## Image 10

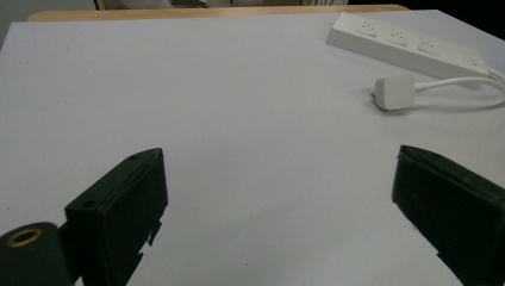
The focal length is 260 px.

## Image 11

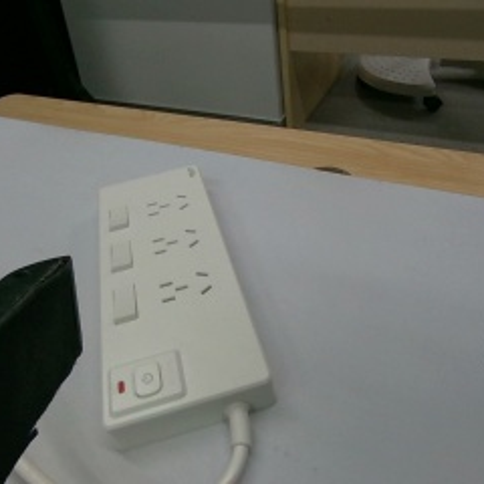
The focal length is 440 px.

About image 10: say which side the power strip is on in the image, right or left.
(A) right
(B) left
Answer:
(A)
